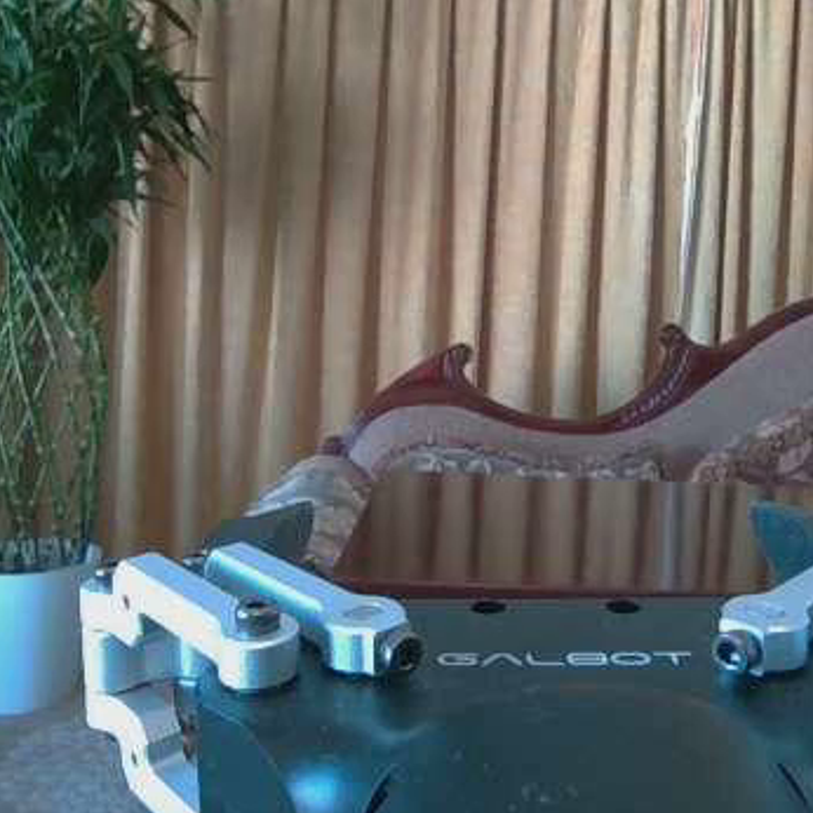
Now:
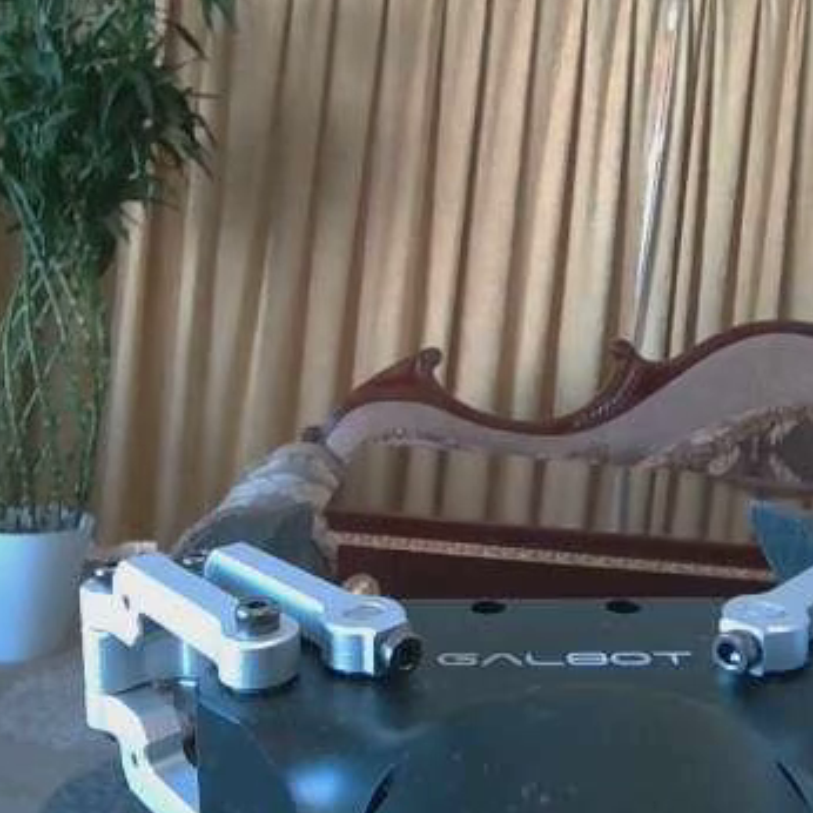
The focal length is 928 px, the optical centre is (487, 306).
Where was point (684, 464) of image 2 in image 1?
[750, 461]
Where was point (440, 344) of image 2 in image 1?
[469, 339]
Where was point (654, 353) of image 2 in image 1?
[704, 337]
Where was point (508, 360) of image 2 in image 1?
[545, 353]
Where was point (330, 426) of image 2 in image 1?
[353, 435]
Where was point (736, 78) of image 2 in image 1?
[779, 29]
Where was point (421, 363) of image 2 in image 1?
[450, 360]
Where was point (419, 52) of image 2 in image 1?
[429, 21]
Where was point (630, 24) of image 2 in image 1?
out of view
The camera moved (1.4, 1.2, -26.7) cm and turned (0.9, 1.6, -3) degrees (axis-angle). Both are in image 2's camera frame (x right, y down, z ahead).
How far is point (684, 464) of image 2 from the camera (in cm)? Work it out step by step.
In image 1: (750, 461)
Lens distortion: small
Without the rotation = (750, 461) rotated by (-0.9, -1.6, 3) degrees = (714, 488)
Parallax in x = 714 - 684 = 30 px
Pixels from centre = 714 - 487 = 227 px
Depth = (focal length * move right - pixels from centre * move ahead) / parallax = (928 * 1.4 - 227 * (-26.7)) / 30 = (1299.2 - (-6060.9)) / 30 = 7360.1 / 30 = 245.3 cm
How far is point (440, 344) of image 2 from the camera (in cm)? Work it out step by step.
In image 1: (469, 339)
Lens distortion: small
Without the rotation = (469, 339) rotated by (-0.9, -1.6, 3) degrees = (441, 352)
Parallax in y = 352 - 344 = 8 px, too small to triangulate
Depth by eye: about 322.7 cm
